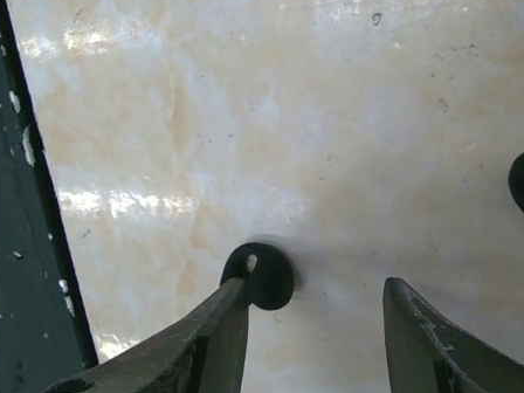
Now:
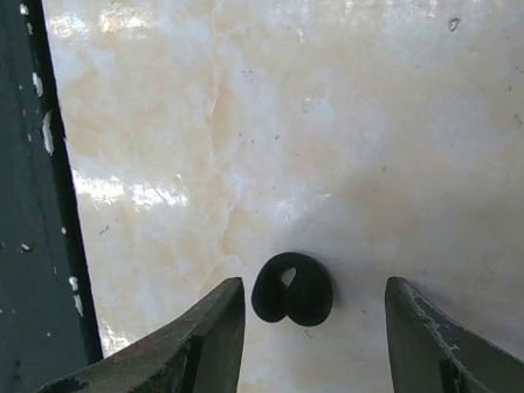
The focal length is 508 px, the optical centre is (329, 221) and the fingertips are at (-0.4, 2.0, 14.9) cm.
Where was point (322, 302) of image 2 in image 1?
[284, 286]
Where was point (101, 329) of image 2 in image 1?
[92, 327]
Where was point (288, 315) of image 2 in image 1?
[252, 301]
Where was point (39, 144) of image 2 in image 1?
[21, 157]
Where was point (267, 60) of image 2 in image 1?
[215, 64]
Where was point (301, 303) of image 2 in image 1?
[263, 289]
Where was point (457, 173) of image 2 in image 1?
[394, 157]
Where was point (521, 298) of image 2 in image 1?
[463, 271]
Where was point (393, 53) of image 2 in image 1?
[326, 49]
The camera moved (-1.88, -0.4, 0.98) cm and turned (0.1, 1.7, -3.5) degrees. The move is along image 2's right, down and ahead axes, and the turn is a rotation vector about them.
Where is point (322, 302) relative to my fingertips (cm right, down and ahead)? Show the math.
Same point in image 1: (284, 286)
Lens distortion: small
Without the rotation = (284, 286) rotated by (-0.1, -1.7, 3.5) degrees = (265, 284)
Parallax in x = 265 - 322 = -57 px
Pixels from centre = 265 - 329 = -64 px
Depth = (focal length * move right - pixels from centre * move ahead) / parallax = (508 * (-1.88) - (-64) * 0.98) / (-57) = (-955.04 - (-62.72)) / (-57) = -892.32 / (-57) = 15.7 cm
Right of the camera = (x - centre x) * depth / focal length = (322 - 329) * 15.7 / 508 = -0.2 cm
Down from the camera = (y - centre y) * depth / focal length = (302 - 221) * 15.7 / 508 = 2.5 cm
From the fingertips = (right, down, depth) - fingertips = (-0.2, 2.5, 15.7) - (-0.4, 2.0, 14.9) = (0.2, 0.5, 0.8) cm
Would the fingertips close on that exact spot? yes
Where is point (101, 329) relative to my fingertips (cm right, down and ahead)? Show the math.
Same point in image 1: (92, 327)
Lens distortion: small
Without the rotation = (92, 327) rotated by (-0.1, -1.7, 3.5) degrees = (67, 314)
Parallax in x = 67 - 101 = -34 px
Pixels from centre = 67 - 329 = -262 px
Depth = (focal length * move right - pixels from centre * move ahead) / parallax = (508 * (-1.88) - (-262) * 0.98) / (-34) = (-955.04 - (-256.76)) / (-34) = -698.28 / (-34) = 20.5 cm
Right of the camera = (x - centre x) * depth / focal length = (101 - 329) * 20.5 / 508 = -9.2 cm
Down from the camera = (y - centre y) * depth / focal length = (329 - 221) * 20.5 / 508 = 4.4 cm
From the fingertips = (right, down, depth) - fingertips = (-9.2, 4.4, 20.5) - (-0.4, 2.0, 14.9) = (-8.8, 2.4, 5.6) cm
Would the fingertips close on that exact spot? no
